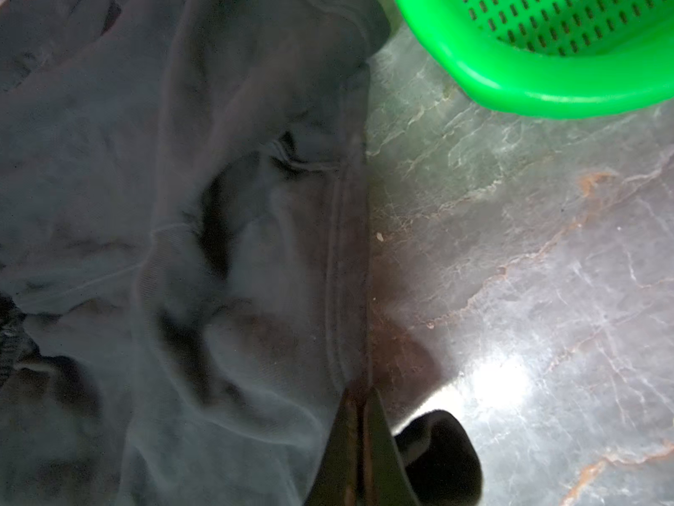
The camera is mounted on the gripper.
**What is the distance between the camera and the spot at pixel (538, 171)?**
approximately 16.5 centimeters

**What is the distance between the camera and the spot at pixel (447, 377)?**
approximately 18.4 centimeters

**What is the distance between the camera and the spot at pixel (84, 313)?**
approximately 23.8 centimeters

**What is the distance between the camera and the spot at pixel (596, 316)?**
approximately 15.9 centimeters

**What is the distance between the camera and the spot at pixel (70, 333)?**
approximately 23.9 centimeters

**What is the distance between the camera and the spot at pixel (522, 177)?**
approximately 16.7 centimeters

